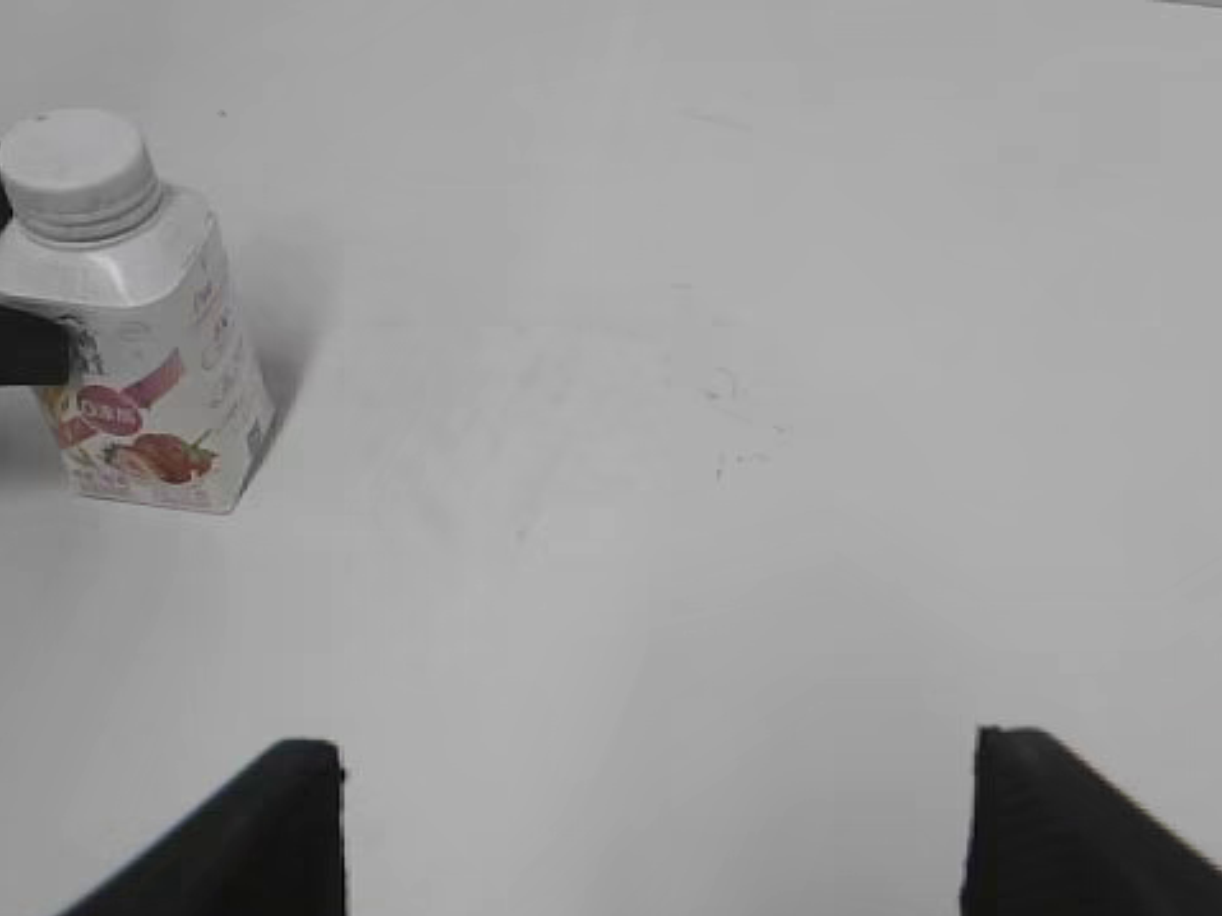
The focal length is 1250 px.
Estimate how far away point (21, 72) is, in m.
0.579
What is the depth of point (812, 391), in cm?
48.4
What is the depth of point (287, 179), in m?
0.543
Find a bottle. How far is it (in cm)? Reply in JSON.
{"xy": [156, 371], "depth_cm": 38.3}
